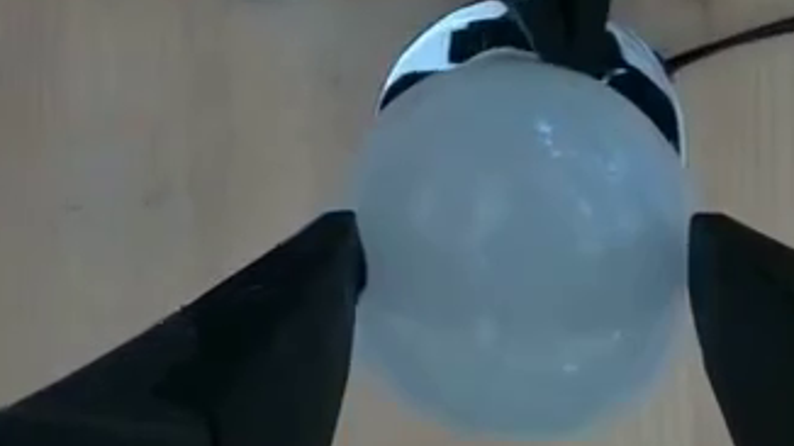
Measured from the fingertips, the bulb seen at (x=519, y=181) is 0.8 centimetres away.
